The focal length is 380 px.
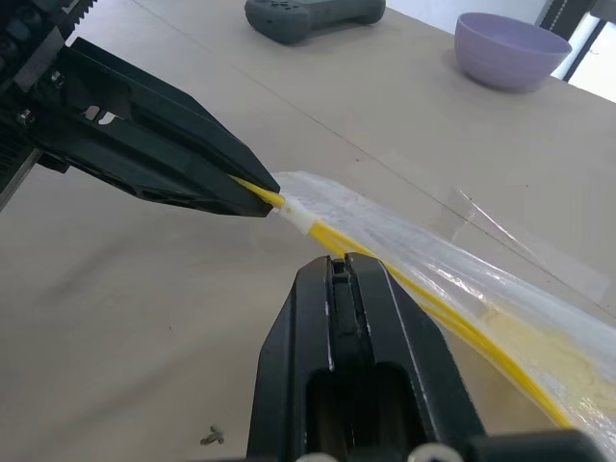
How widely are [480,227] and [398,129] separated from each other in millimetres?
118

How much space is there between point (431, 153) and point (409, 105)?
8.1cm

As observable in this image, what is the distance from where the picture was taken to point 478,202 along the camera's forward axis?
26.6 cm

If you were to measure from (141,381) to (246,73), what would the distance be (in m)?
0.290

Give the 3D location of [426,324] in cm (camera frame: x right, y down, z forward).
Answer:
(2.1, 1.7, 6.7)

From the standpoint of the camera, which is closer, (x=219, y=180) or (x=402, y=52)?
(x=219, y=180)

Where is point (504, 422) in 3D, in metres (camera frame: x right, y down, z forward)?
(0.080, 0.077, 0.152)

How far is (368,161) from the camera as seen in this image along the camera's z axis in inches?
11.03

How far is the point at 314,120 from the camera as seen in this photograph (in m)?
0.309

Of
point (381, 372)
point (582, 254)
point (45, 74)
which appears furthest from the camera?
point (582, 254)

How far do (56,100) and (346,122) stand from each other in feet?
0.770

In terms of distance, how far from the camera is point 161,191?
4.61 inches

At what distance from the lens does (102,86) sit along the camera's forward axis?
11.9 cm

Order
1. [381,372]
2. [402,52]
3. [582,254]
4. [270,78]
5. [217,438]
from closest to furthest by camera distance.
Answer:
[381,372]
[217,438]
[582,254]
[270,78]
[402,52]

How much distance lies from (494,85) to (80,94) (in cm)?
42.8

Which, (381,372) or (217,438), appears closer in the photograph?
(381,372)

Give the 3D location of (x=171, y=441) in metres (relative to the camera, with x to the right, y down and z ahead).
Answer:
(-0.048, 0.075, 0.133)

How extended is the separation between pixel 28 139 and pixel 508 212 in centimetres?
27.1

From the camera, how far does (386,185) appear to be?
0.860 ft

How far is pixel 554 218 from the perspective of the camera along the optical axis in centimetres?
26.7

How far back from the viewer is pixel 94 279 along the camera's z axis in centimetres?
17.3

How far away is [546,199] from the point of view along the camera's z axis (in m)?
0.283

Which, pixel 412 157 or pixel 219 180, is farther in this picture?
pixel 412 157
